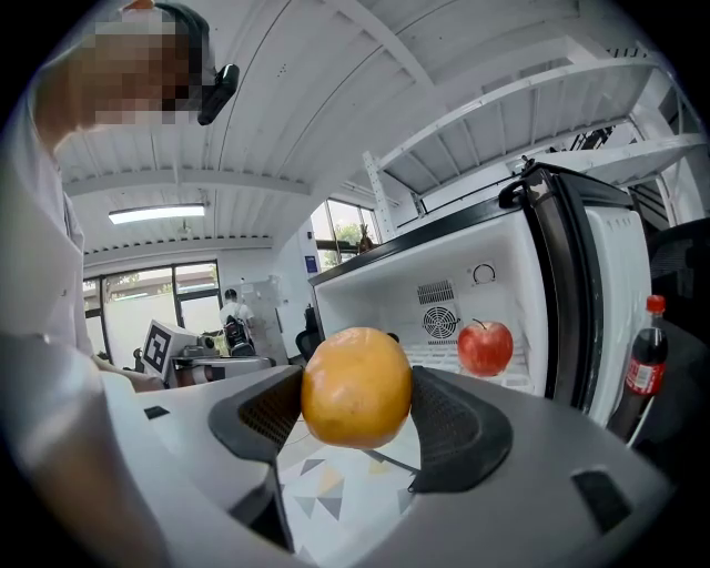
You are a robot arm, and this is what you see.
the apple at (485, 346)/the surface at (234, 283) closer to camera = apple at (485, 346)
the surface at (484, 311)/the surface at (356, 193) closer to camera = surface at (484, 311)
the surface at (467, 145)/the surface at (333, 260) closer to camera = surface at (467, 145)
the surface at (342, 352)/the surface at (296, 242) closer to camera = surface at (342, 352)
